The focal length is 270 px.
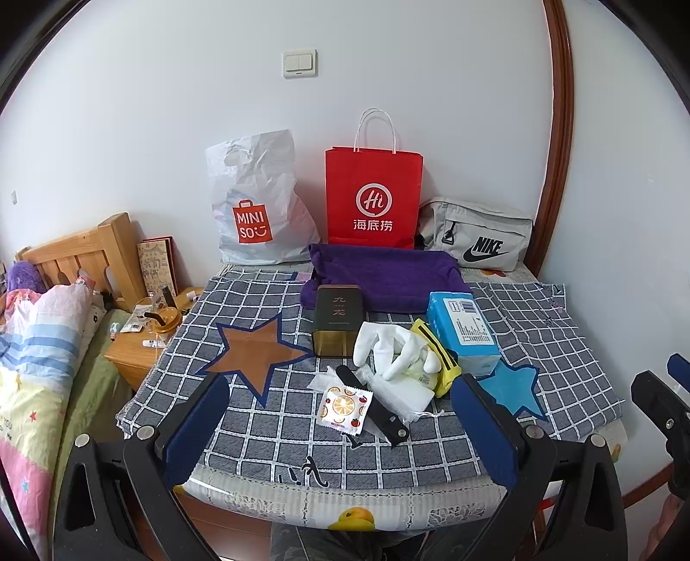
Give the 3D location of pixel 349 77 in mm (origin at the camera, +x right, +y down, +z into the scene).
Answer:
(21, -577, 506)

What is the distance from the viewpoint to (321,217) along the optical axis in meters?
0.75

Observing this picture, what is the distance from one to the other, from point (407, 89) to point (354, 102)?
0.15 meters

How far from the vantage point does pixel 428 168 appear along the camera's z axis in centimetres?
65.3

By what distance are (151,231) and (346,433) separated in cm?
92.0

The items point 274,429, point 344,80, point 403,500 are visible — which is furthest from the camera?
point 344,80

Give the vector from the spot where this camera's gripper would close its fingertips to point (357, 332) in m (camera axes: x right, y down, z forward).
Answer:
(0.024, 0.013, 0.256)

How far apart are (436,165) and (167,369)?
0.80 meters

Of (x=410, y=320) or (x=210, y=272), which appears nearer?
(x=410, y=320)

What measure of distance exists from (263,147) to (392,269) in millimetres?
407

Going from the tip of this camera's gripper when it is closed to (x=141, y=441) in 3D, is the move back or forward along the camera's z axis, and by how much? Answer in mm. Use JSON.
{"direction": "back", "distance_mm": 74}

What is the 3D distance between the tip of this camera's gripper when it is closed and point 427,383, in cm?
22.7

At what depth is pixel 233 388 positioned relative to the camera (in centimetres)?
36.1

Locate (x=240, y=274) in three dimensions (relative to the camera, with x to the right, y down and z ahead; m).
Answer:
(-0.241, -0.061, 0.603)

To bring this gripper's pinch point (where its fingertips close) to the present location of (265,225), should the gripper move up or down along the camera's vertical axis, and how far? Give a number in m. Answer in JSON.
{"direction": "up", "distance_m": 0.198}

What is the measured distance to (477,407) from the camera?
8.3 centimetres

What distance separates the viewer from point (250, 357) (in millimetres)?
410

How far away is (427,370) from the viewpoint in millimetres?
300

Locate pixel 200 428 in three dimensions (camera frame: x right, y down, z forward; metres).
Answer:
(-0.051, 0.047, 0.078)

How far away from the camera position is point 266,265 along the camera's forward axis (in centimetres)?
63.9

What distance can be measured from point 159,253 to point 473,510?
1.05 meters

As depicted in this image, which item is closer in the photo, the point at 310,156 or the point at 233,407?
the point at 233,407

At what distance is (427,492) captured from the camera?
246 mm

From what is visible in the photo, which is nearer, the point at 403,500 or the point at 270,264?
the point at 403,500

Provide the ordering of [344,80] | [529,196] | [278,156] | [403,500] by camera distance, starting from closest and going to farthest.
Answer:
[403,500] < [278,156] < [344,80] < [529,196]

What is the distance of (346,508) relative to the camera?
0.23 m

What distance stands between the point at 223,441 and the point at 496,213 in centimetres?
78.1
